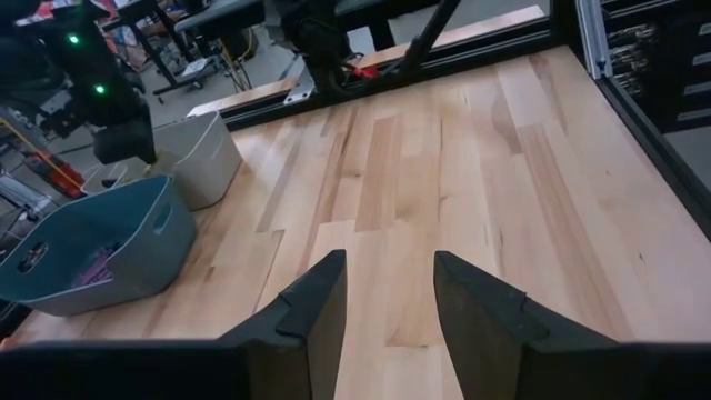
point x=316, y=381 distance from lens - 6 cm
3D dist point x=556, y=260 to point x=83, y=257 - 58 cm
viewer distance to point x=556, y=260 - 27 cm
